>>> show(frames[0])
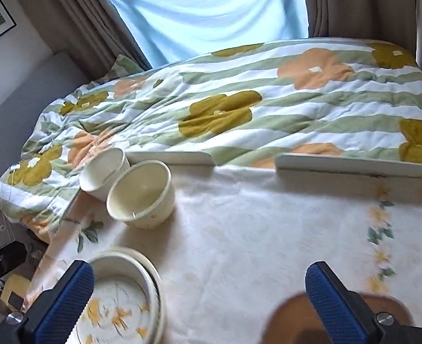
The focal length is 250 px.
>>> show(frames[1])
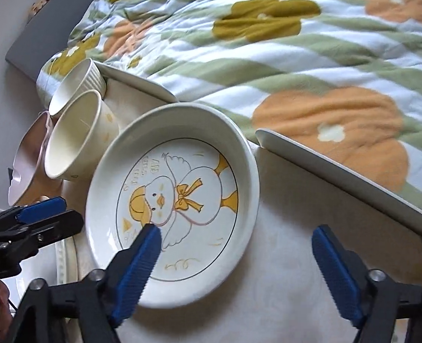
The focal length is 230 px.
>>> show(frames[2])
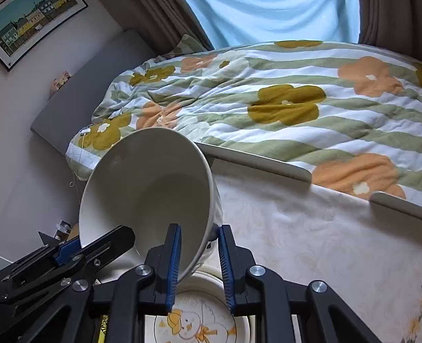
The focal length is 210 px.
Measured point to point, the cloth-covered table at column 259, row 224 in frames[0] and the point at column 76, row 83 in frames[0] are 167 centimeters apart.
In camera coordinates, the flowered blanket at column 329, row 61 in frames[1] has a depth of 38 centimeters.
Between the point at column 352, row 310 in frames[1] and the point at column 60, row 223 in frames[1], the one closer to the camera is the point at column 352, row 310 in frames[1].
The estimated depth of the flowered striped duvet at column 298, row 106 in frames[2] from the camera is 64 centimeters.
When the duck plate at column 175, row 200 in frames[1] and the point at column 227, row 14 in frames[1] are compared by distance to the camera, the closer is the duck plate at column 175, row 200 in frames[1].
